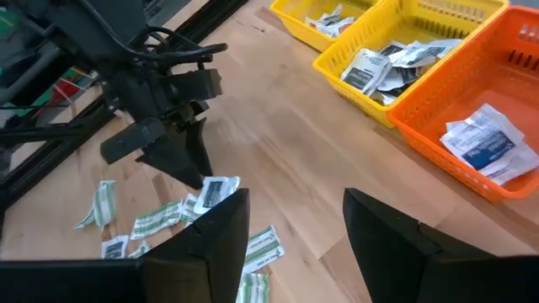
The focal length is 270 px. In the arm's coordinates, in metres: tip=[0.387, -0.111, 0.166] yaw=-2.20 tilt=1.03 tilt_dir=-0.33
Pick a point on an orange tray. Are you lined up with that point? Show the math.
Orange tray: pixel (489, 74)
Going straight down, the gripper lands at: (374, 271)
Offset right in the image ≈ 0.151 m
Offset up in the image ≈ 0.173 m
Image right, in the arm's axes = (cos(yaw), sin(yaw)) = (cos(-2.20), sin(-2.20)) = (-0.589, -0.808)
Image up, in the arm's axes = (-sin(yaw), cos(yaw)) = (0.808, -0.589)
Move = offset right × image right + offset up × image up = 0.151 × (-0.589, -0.808) + 0.173 × (0.808, -0.589) = (0.051, -0.224) m
Goal = tip + move = (0.387, -0.111) + (0.051, -0.224) = (0.438, -0.335) m
Length of the move = √(0.051² + (-0.224)²) = 0.230 m
Lined up (within 0.02 m)? 0.230 ≥ 0.02, so no
